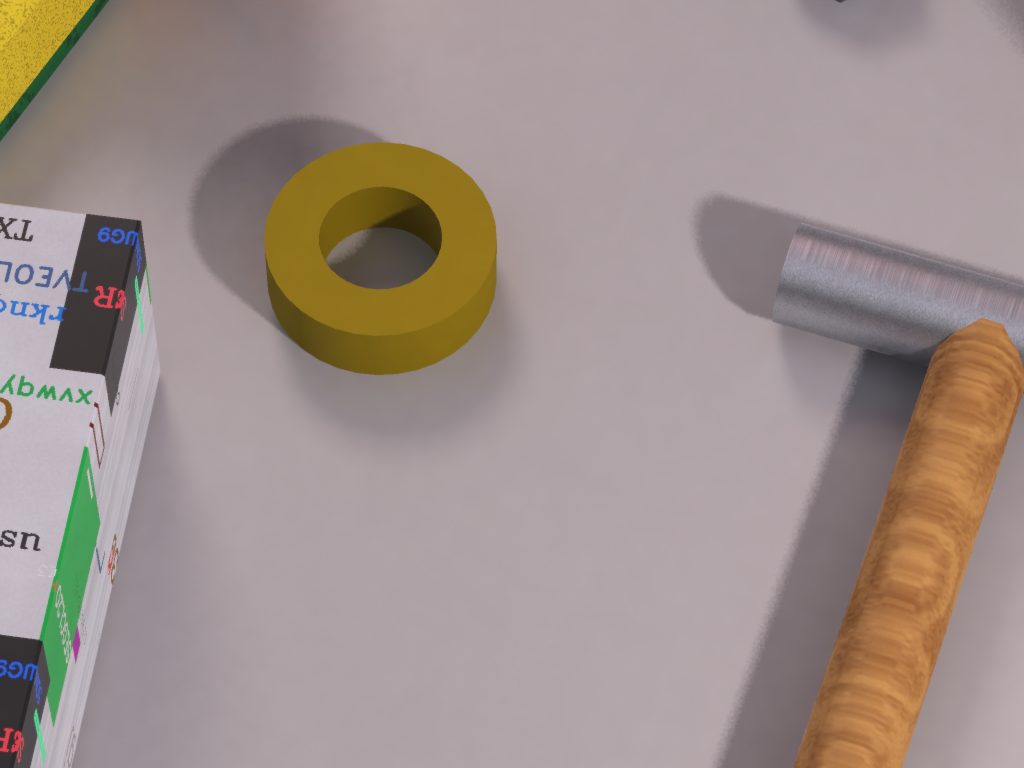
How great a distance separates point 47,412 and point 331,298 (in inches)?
4.19

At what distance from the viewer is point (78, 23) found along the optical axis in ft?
3.622

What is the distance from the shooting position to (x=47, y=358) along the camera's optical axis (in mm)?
970

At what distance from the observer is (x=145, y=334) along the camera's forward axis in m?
1.020

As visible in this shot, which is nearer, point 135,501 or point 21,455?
point 21,455

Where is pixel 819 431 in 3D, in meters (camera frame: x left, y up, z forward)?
(-0.079, -0.012, 1.044)

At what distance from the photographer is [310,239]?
41.39 inches

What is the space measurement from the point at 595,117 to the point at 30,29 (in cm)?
15.3

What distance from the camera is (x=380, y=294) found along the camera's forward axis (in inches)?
41.05

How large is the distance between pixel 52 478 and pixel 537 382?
0.153 meters

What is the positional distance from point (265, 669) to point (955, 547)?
173mm

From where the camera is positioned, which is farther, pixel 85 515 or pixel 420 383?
pixel 420 383

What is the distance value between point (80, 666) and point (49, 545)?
5.3 cm

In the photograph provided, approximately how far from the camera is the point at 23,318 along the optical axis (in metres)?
0.976

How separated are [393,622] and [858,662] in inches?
4.66

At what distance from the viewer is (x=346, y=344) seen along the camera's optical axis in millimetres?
1042

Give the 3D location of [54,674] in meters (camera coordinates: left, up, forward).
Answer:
(0.107, -0.068, 0.951)

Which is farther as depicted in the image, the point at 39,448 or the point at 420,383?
the point at 420,383

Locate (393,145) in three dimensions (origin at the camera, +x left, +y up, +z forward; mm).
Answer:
(31, 63, 1067)

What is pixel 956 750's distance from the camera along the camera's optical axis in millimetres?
996

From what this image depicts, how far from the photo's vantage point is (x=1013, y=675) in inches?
39.65
